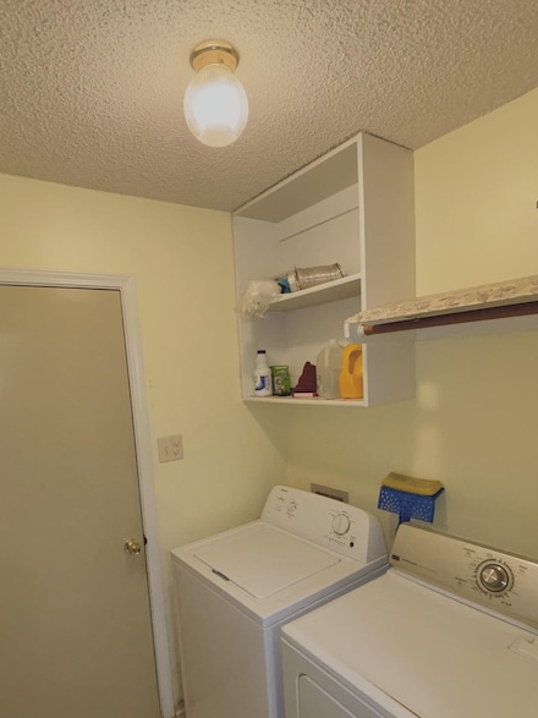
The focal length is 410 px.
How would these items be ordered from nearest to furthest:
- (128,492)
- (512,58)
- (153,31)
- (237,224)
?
(153,31)
(512,58)
(128,492)
(237,224)

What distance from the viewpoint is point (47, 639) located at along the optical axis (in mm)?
1458

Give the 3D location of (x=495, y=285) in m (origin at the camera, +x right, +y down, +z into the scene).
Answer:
(0.54, -0.16, 1.05)

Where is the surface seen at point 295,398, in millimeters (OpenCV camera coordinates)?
(110, 190, 1789)

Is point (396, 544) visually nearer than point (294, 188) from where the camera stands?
Yes

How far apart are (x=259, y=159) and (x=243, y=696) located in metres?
1.91

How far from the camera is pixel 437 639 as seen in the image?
3.47 ft

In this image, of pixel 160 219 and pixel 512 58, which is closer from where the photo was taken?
pixel 512 58

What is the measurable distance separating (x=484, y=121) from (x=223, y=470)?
5.49 feet

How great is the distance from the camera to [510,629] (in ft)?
3.59

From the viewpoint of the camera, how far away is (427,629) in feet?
3.61

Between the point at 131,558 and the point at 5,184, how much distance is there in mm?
1554

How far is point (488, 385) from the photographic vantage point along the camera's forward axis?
4.66 ft

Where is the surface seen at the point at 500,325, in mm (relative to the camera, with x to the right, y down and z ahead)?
(728, -85, 1366)

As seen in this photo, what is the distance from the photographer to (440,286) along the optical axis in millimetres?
1569

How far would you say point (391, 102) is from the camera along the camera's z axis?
136 centimetres

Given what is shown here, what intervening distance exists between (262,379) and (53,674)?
1558 mm

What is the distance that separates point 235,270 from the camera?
2.08m

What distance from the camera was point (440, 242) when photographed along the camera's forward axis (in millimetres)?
1578

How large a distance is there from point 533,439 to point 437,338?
1.52 feet

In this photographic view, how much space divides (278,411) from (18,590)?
144 cm

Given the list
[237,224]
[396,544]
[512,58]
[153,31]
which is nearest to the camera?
[153,31]
